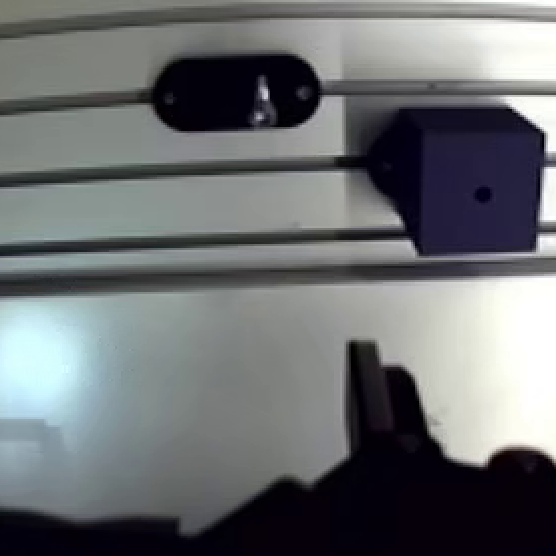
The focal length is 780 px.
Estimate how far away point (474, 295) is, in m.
0.536
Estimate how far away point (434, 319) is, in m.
0.540
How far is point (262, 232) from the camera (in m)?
0.520
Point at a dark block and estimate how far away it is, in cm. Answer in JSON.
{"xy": [454, 156], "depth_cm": 42.7}
